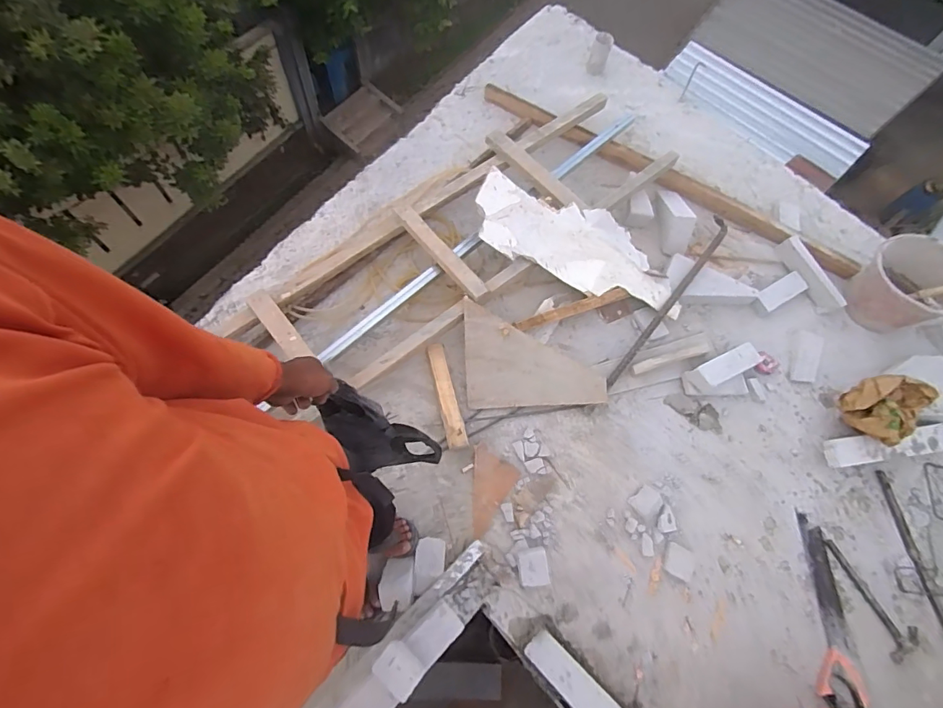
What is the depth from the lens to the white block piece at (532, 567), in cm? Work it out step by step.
Edge pixels: (530, 548), (536, 587)
Physical span across the line of sight ≈ 10.4 cm
Span in pixels = √((536 - 530)² + (587 - 548)²) = 39 px
Focal length ≈ 470 px
Distance = focal length × physical span / span in pixels = 470 × 10.4 / 39 = 125.3 cm
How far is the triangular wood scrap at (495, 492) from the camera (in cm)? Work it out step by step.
Edge pixels: (481, 444), (479, 539)
Physical span across the line of sight ≈ 26.2 cm
Span in pixels = √((481 - 479)² + (539 - 444)²) = 95 px
Distance = focal length × physical span / span in pixels = 470 × 26.2 / 95 = 129.6 cm
